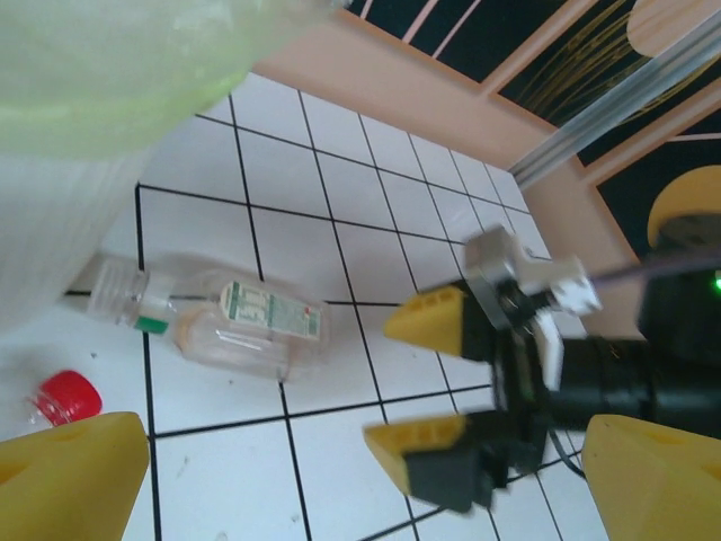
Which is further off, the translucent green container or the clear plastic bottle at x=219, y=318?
The clear plastic bottle.
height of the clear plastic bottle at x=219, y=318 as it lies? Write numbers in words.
Six centimetres.
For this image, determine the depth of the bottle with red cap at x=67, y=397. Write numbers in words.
Twenty-three centimetres.
